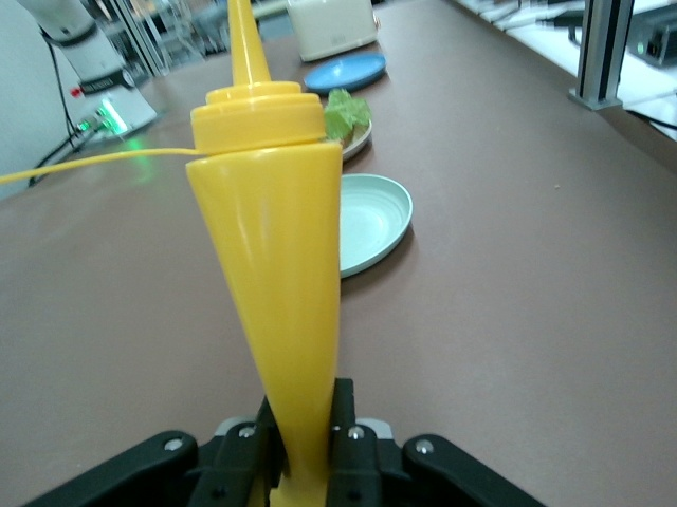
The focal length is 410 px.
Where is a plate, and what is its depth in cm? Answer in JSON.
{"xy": [351, 73], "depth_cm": 93.8}
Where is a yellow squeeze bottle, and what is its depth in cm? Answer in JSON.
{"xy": [267, 185], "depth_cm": 10.1}
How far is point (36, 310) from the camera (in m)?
0.547
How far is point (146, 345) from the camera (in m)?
0.438
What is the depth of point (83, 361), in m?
0.445
